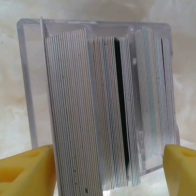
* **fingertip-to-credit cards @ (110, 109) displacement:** Left 0.1 centimeters, up 2.0 centimeters, forward 0.8 centimeters.
